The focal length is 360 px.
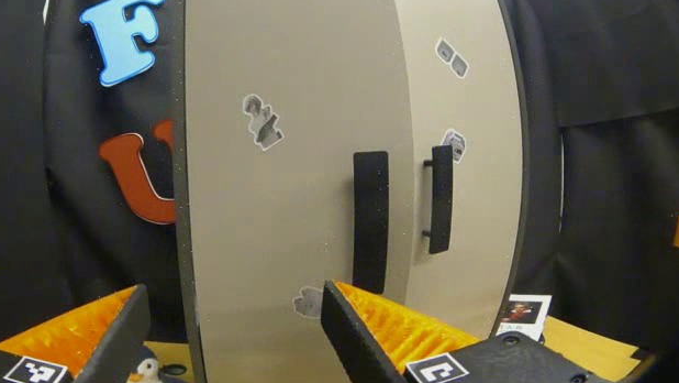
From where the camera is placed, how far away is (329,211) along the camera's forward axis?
1.305 ft

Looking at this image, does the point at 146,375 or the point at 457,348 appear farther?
the point at 146,375

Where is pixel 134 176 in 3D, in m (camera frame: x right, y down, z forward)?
(-0.625, -0.036, 0.967)

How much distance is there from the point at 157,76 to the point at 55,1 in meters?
0.49

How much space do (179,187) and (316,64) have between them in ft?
0.80

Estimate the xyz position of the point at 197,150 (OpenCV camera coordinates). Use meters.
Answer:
(-0.173, -0.055, 0.407)

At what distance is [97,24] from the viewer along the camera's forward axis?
803 mm

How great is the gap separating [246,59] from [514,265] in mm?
579

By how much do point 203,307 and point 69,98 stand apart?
902 millimetres

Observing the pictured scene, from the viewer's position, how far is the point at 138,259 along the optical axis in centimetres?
102.8

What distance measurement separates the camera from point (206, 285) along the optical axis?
1.459 ft

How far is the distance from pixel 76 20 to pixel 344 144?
1.06 meters

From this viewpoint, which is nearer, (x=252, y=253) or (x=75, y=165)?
(x=252, y=253)

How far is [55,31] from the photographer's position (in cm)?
74.6

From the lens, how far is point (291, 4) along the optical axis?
0.35 meters

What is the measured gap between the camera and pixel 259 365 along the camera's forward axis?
47.2 centimetres

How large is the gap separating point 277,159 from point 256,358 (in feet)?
1.11

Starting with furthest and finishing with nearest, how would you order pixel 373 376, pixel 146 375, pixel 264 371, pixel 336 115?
pixel 146 375 → pixel 264 371 → pixel 336 115 → pixel 373 376

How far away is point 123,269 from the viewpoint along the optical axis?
1.02 meters

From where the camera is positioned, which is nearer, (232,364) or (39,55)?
(232,364)

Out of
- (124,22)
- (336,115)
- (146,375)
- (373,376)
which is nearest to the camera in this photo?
(373,376)

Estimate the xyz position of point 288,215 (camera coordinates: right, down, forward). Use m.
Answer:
(-0.058, 0.031, 0.407)

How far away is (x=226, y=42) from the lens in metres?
0.37
